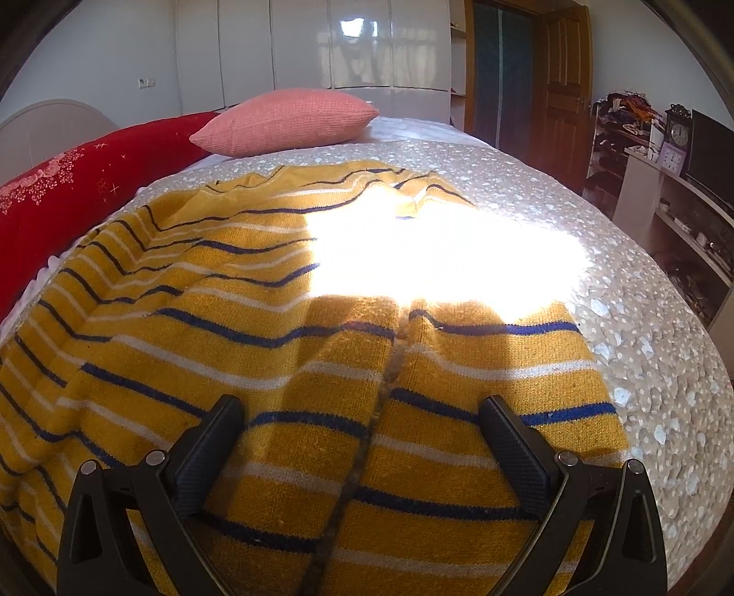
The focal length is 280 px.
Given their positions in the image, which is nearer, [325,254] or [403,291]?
[403,291]

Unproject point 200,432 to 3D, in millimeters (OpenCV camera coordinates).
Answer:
(-52, 37, 75)

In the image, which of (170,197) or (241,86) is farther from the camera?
(241,86)

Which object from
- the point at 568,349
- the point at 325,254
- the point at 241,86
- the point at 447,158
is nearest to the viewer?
the point at 568,349

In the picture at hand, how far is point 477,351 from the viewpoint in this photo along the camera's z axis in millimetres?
109

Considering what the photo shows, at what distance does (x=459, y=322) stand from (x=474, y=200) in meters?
0.203

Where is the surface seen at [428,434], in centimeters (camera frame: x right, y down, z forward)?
(2.3, 4.0, 8.8)

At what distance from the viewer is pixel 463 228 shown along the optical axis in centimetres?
16.6

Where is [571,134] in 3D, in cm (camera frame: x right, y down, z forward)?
(182.6, -158.5, 155.0)

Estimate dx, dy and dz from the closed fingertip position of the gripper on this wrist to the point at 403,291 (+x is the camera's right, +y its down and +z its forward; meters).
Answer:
(0.019, -0.048, 0.001)

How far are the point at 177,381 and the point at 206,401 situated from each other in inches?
0.73

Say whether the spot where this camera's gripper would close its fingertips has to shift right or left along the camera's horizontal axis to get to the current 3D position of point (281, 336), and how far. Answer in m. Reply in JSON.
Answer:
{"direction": "left", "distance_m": 0.035}

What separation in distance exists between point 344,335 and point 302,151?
48.3cm

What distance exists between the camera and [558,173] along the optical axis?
189.8cm

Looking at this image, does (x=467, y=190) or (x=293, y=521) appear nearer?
(x=293, y=521)

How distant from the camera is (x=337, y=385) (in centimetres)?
9.2

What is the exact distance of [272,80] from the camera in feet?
4.763

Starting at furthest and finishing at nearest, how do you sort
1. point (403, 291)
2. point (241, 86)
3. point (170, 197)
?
point (241, 86), point (170, 197), point (403, 291)

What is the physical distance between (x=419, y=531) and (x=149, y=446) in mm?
103

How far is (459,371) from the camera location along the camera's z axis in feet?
0.342

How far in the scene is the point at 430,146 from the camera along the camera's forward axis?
0.486 metres

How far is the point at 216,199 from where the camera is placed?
11.27 inches

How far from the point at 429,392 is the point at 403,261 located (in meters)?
0.074

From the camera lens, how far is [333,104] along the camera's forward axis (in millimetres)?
454

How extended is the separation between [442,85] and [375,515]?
2326 mm

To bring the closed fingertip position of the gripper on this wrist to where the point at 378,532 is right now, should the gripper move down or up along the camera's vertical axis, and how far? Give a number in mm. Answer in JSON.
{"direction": "down", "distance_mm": 27}

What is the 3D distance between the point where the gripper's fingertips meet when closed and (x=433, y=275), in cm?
6.7
